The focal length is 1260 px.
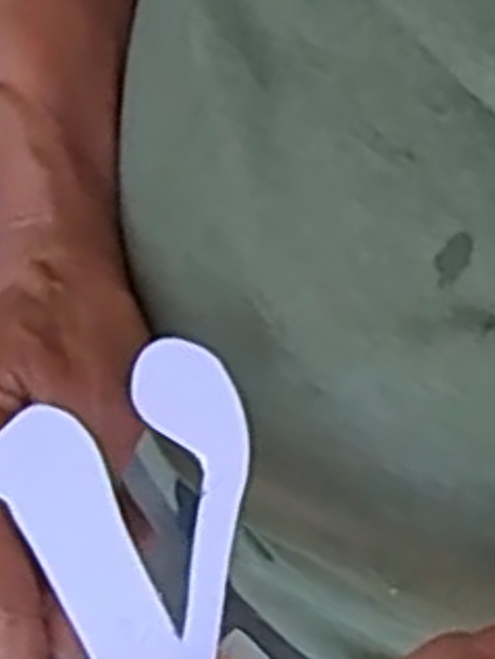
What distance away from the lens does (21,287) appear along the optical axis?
33.6 cm

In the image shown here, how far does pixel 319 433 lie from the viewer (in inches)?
12.38

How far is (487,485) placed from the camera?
0.295 meters

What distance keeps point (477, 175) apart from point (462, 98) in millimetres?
17

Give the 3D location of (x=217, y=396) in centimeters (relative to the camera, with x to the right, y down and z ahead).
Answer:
(-0.7, 1.6, 29.3)

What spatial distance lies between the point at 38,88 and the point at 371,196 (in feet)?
0.417

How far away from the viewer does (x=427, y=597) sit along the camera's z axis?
32.9cm

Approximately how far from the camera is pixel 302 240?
299 millimetres

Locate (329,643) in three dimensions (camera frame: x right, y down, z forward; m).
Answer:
(0.030, 0.115, 0.455)

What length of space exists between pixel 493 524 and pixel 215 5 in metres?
0.141

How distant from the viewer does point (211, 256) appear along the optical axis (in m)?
0.318

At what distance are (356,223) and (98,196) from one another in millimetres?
101

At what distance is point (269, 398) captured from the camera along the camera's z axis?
0.316 metres

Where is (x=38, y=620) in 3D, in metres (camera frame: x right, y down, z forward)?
(-0.049, 0.069, 0.290)

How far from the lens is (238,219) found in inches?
12.20

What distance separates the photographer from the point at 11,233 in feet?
1.168
